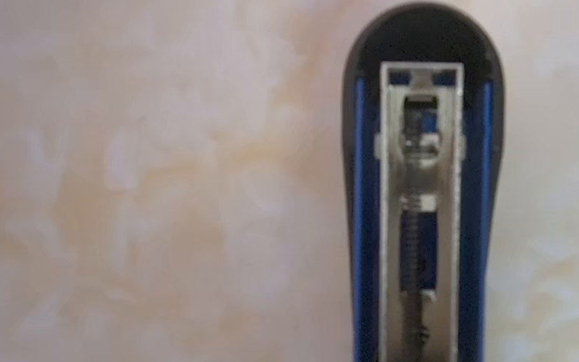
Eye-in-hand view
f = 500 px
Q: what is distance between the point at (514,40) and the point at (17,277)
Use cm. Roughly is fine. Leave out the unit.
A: 12
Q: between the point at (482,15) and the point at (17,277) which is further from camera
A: point at (17,277)
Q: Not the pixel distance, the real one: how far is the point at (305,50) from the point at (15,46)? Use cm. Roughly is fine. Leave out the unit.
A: 7
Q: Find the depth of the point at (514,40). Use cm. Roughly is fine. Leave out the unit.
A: 11
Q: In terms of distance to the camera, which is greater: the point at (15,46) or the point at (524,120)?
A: point at (15,46)
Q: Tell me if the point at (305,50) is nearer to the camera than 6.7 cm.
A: No.
